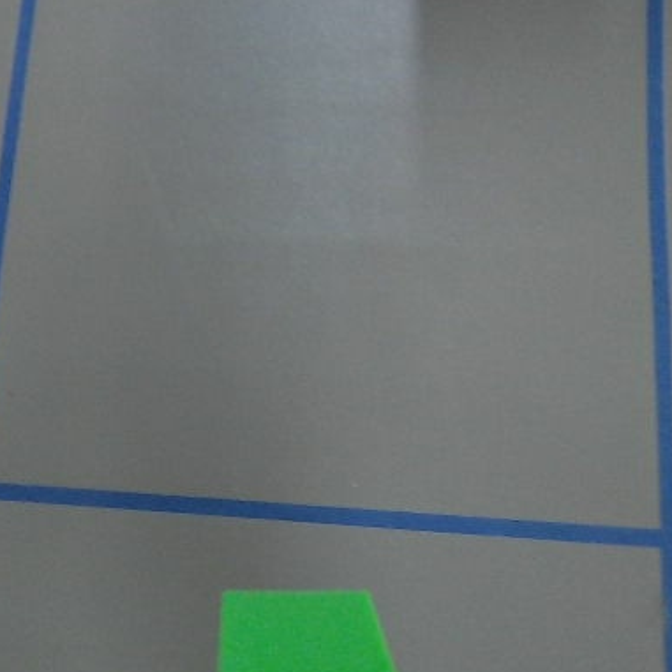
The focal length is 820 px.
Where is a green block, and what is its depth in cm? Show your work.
Location: (304, 655)
Endpoints: (219, 658), (390, 658)
Apparent size = 390 − 219 = 171 px
Physical size ≈ 3.2 cm
Depth = focal length × physical size ÷ apparent size = 820 × 3.2 ÷ 171 = 15.3 cm
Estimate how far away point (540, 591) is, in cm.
44.9
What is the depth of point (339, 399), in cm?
47.6
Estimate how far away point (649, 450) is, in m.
0.461
